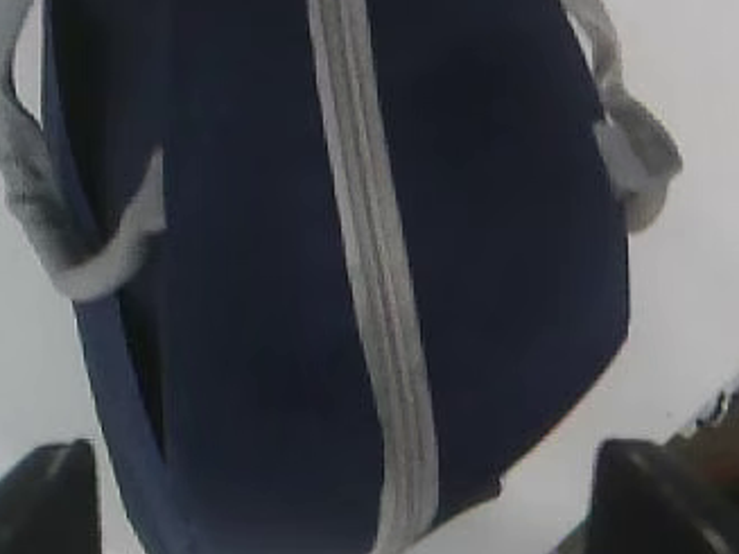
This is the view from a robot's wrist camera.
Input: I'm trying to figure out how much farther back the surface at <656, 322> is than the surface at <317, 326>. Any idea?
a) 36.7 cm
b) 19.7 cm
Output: b
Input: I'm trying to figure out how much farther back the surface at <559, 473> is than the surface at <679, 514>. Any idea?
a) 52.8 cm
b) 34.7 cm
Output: b
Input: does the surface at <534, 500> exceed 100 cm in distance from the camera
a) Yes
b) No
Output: b
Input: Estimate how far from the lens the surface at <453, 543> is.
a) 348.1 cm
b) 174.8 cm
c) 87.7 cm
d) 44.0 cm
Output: d
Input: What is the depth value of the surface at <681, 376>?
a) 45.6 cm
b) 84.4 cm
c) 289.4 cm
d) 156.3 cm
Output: a
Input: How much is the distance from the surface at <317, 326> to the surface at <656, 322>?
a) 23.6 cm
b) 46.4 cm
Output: a
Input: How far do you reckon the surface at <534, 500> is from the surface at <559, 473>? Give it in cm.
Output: 1.5 cm
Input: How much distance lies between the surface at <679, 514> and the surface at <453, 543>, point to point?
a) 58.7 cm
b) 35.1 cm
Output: b
